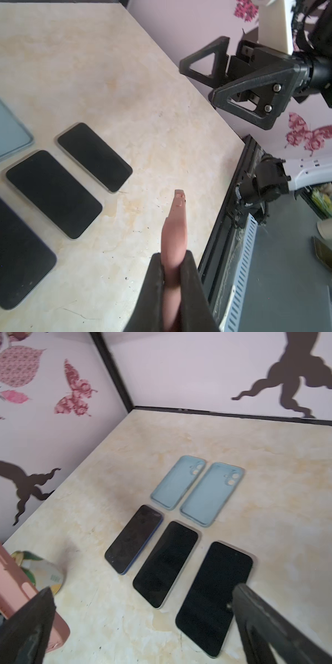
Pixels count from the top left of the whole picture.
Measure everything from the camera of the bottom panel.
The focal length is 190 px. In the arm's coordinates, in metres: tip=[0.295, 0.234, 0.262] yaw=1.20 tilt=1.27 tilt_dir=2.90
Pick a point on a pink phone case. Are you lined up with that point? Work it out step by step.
Pink phone case: pixel (1, 570)
Spot straight below the gripper: (209, 650)
Error right in the picture: about -0.147 m
Error up in the picture: about 0.041 m
Picture right, in the arm's axes = (cos(yaw), sin(yaw)) = (cos(1.20), sin(1.20)) = (0.362, 0.932)
Picture up, in the arm's axes = (-sin(yaw), cos(yaw)) = (-0.932, 0.362)
Move = error right * picture right + error up * picture up = -0.147 * (0.362, 0.932) + 0.041 * (-0.932, 0.362) = (-0.091, -0.122) m
New position = tip + move = (0.295, 0.234) + (-0.091, -0.122) = (0.204, 0.112) m
Length of the move = sqrt((-0.091)^2 + (-0.122)^2) = 0.152 m
Lined up (within 0.02 m)? 0.152 >= 0.02, so no
